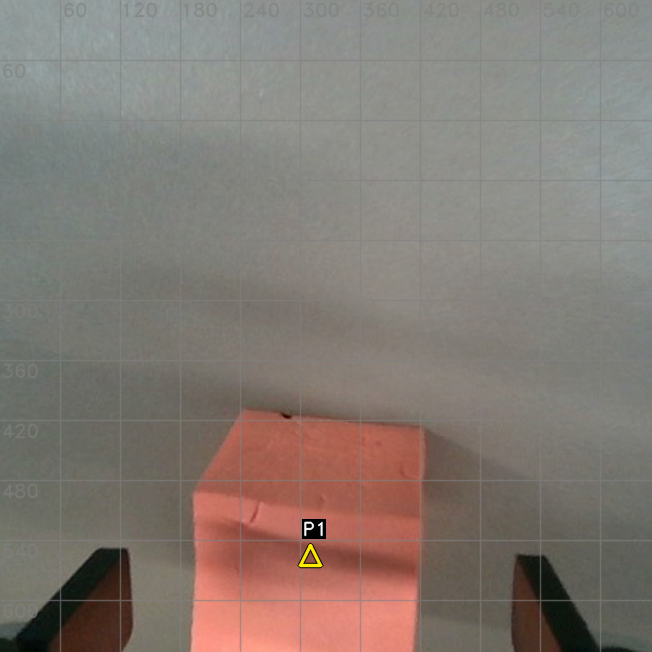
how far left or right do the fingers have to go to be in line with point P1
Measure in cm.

left: 0.3 cm

